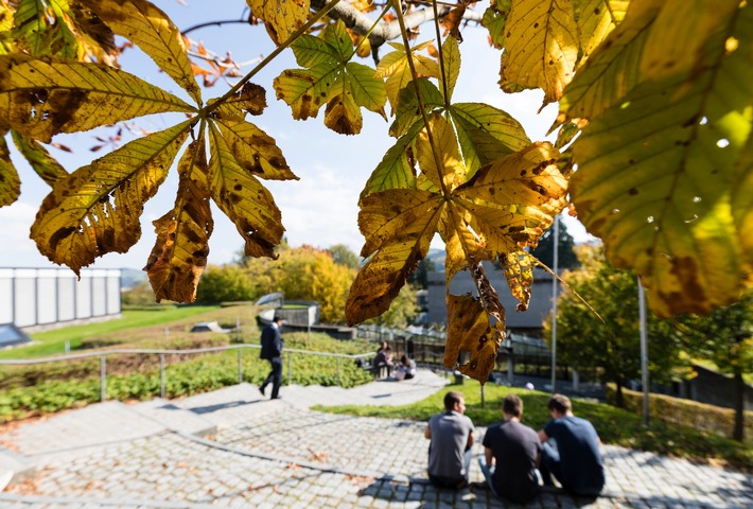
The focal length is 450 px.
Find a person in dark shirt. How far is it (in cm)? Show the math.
Location: (511, 455)
Opposite edges: (509, 395), (513, 501)
Apparent size = √((513 − 509)² + (501 − 395)²) = 106 px
Physical size ≈ 89.6 cm
Depth = focal length × physical size ÷ apparent size = 450 × 89.6 ÷ 106 = 380.4 cm
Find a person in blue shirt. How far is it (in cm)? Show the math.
Location: (571, 451)
Opposite edges: (553, 395), (585, 495)
Apparent size = √((585 − 553)² + (495 − 395)²) = 105 px
Physical size ≈ 91.5 cm
Depth = focal length × physical size ÷ apparent size = 450 × 91.5 ÷ 105 = 392.1 cm
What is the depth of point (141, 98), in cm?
105.3
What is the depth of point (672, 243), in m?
0.82
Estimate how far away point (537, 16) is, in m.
1.04
